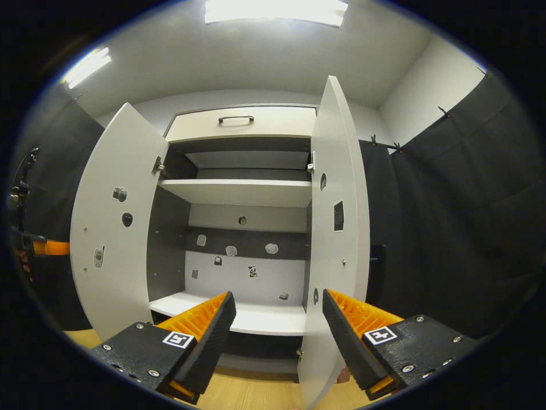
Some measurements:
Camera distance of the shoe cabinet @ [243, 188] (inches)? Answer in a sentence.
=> The camera is 21.0 inches from the shoe cabinet @ [243, 188].
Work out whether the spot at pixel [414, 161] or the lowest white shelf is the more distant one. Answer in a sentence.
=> The spot at pixel [414, 161] is further.
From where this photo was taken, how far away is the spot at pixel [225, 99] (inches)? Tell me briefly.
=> Maybe 72.2 inches.
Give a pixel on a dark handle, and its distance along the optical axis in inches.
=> [236, 119], 22.3 inches
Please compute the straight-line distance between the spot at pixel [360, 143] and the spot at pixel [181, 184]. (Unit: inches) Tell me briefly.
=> 47.1 inches or so.
